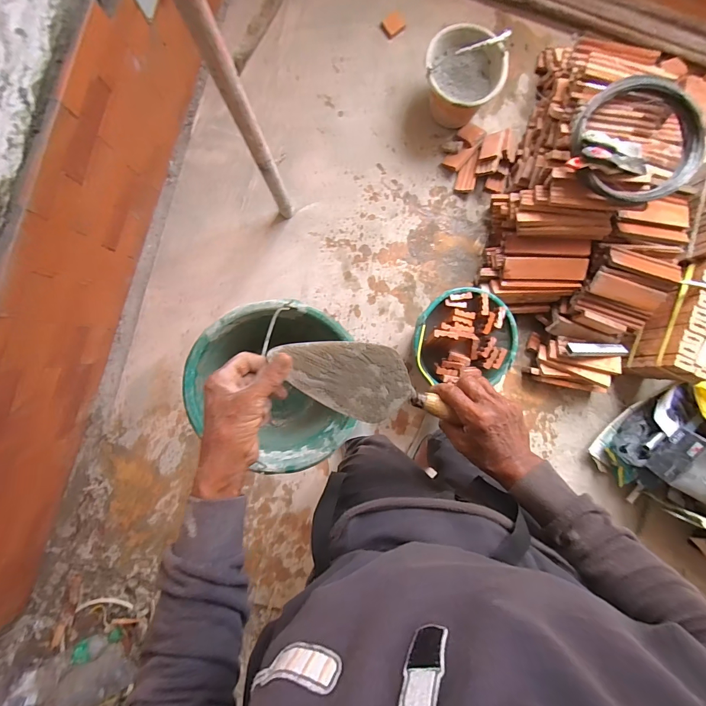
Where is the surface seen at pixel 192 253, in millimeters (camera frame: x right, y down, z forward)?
(-507, -316, 1146)

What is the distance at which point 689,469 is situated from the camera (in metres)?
1.00

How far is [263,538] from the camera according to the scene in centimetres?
117.0

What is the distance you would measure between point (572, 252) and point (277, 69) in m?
1.07

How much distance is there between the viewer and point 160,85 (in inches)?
39.13

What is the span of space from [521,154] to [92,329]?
139.9 centimetres

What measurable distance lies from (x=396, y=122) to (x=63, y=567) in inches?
69.09

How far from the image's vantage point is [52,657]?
3.572 ft

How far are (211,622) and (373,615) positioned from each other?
180 mm

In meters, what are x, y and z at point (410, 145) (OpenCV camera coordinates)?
(0.192, -0.686, 1.180)

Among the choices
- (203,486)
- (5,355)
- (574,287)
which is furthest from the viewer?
(574,287)

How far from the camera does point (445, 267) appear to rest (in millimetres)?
1199

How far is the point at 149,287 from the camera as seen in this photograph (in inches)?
44.88

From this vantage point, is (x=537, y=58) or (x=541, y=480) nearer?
(x=541, y=480)

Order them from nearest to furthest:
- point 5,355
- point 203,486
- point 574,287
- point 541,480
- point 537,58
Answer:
1. point 203,486
2. point 541,480
3. point 5,355
4. point 574,287
5. point 537,58

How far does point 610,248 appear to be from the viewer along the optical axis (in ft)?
3.24

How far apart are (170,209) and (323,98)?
1.982 feet

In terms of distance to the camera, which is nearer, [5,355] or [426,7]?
[5,355]

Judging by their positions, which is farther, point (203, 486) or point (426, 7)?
point (426, 7)

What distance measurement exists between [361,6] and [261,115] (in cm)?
46.0

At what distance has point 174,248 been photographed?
1.14 m

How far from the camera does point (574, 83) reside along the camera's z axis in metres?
0.94

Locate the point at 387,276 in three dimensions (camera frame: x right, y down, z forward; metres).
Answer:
(0.115, -0.255, 1.189)
